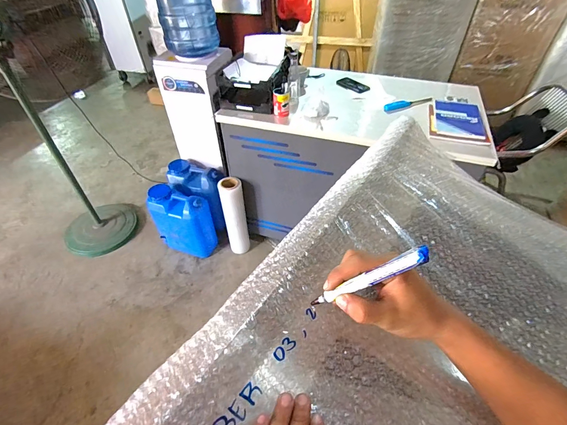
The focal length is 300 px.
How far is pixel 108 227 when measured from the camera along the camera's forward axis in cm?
188.5

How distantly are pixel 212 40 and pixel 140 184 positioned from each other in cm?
128.8

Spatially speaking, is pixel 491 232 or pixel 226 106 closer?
pixel 491 232

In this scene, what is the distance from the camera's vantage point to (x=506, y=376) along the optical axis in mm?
293

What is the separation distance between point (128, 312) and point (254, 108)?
1.21 metres

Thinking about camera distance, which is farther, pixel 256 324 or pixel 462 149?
pixel 462 149

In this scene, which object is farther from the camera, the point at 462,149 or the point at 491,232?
the point at 462,149

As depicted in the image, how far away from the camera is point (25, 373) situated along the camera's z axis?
1374mm

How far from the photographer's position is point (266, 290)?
0.34 m

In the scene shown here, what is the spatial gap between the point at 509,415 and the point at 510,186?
2525 mm

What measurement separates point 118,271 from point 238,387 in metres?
1.72

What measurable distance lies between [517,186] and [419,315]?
257.4 centimetres

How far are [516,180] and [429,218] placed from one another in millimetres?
2407

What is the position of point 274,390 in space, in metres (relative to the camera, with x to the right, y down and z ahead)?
(-0.008, 0.171, 0.289)

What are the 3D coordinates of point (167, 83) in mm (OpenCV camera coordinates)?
(-563, -625, 1457)

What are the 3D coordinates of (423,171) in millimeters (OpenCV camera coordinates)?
(237, -69, 511)

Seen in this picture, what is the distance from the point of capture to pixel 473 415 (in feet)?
1.07

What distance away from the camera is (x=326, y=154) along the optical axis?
4.170 ft

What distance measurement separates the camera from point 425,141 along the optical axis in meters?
0.58

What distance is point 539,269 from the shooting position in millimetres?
429

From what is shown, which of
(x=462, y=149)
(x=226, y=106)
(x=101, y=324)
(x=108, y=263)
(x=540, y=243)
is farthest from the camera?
(x=108, y=263)

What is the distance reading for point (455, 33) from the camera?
2.19 metres

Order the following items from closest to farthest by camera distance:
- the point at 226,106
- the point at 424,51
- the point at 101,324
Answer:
the point at 226,106
the point at 101,324
the point at 424,51
